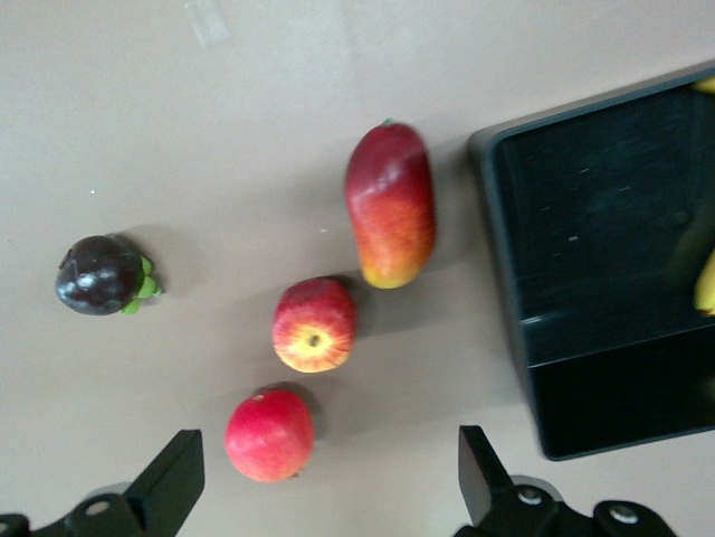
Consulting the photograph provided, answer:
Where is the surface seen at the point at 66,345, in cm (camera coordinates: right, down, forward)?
(-27.5, 6.7, 40.1)

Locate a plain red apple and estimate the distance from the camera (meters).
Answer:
(268, 433), 0.362 meters

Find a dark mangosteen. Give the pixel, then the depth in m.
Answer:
(102, 275), 0.322 m

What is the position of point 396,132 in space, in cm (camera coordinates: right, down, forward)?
(2.3, -9.3, 28.7)

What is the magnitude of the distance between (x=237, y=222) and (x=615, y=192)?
0.988ft

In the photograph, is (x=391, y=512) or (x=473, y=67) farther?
(x=391, y=512)

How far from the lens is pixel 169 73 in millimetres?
311

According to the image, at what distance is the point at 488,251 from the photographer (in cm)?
35.9

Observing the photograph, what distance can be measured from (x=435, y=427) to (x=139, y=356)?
293 millimetres

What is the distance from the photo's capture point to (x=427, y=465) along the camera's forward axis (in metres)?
0.448

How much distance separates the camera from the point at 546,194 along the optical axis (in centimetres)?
33.8

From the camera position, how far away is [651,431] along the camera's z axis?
310 mm

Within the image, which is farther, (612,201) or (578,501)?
(578,501)

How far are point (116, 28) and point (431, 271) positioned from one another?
0.295 meters

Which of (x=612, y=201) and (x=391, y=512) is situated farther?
(x=391, y=512)

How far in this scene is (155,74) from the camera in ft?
1.023

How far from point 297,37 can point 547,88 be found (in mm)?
183

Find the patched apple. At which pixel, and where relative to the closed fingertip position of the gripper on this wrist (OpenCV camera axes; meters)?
[314, 324], offset (-0.024, -0.024, 0.155)

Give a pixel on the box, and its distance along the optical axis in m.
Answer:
(609,269), 0.361 m

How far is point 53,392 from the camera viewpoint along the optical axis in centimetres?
42.2

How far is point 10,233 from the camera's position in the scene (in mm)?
361
